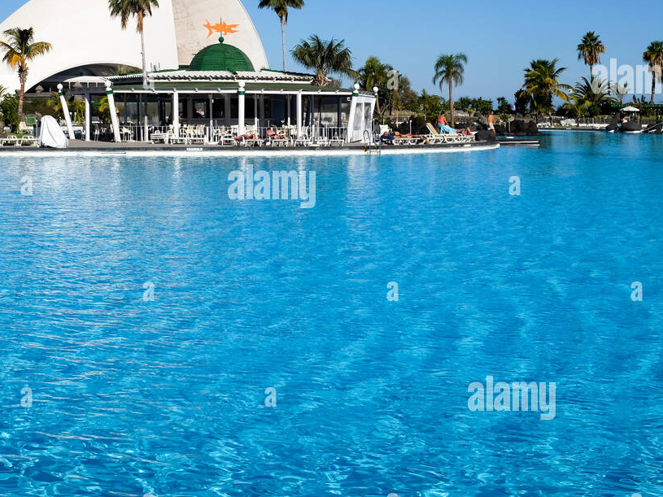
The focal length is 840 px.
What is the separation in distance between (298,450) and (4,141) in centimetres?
3607

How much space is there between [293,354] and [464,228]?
921 cm

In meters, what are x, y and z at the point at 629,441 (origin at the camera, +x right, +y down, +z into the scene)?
(2.39, 1.55, 6.97)

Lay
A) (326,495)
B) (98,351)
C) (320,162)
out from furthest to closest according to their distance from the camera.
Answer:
(320,162), (98,351), (326,495)

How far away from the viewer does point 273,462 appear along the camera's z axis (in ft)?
21.2

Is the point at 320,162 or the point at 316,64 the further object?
the point at 316,64

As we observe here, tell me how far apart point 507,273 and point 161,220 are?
7.50 metres

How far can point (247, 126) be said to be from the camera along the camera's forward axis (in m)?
45.7

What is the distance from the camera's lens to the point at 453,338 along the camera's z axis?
9760mm

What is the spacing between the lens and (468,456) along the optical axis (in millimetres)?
6670

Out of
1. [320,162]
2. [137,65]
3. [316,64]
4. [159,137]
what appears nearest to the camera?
[320,162]

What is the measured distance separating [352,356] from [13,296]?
15.8 feet

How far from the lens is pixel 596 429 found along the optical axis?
7216 mm

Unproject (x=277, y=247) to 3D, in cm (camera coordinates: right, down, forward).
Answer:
(-96, -2, 1495)

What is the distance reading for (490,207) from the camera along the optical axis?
68.9 feet

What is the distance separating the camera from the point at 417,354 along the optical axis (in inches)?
362

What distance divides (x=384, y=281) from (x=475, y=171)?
65.2ft

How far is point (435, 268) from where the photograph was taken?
1353 cm

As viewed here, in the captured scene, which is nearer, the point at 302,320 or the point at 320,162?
the point at 302,320

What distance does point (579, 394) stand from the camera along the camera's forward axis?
317 inches

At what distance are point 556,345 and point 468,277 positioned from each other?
3.37 m

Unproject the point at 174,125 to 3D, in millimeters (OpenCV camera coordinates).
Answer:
(-7841, -6140, 41197)
